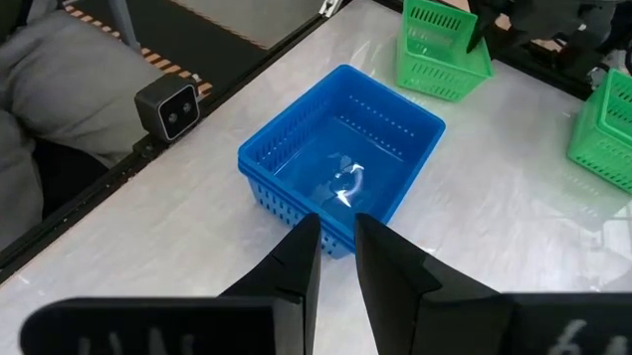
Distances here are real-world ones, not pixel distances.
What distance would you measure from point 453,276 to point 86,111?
65.4cm

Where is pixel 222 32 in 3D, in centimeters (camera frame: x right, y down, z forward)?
(-52.6, -81.7, 181.8)

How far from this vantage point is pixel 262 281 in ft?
0.20

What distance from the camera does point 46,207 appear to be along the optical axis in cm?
51.1

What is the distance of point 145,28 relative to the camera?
5.665 feet

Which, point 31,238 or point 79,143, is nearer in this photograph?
point 31,238

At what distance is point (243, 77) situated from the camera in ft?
1.25

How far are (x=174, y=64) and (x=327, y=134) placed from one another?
1540mm

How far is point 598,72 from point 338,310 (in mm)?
532

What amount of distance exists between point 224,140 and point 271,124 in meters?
0.09

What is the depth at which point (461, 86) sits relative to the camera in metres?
0.40

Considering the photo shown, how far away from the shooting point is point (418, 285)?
61 millimetres

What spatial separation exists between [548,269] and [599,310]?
34.1cm

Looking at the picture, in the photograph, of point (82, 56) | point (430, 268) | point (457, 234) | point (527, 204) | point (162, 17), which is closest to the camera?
point (430, 268)

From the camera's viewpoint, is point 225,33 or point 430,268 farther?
point 225,33

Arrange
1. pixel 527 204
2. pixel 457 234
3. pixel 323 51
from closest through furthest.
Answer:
1. pixel 457 234
2. pixel 527 204
3. pixel 323 51

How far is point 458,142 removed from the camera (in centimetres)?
38.7

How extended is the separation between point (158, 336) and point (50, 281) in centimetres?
25.7

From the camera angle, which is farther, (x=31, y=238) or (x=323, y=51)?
(x=323, y=51)

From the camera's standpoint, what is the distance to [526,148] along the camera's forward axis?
406 mm

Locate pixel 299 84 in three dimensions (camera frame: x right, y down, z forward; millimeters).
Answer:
(-20, -113, 394)

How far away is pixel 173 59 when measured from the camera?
1.62 meters

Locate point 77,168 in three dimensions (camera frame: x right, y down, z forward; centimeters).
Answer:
(-41.7, -1.6, 56.0)
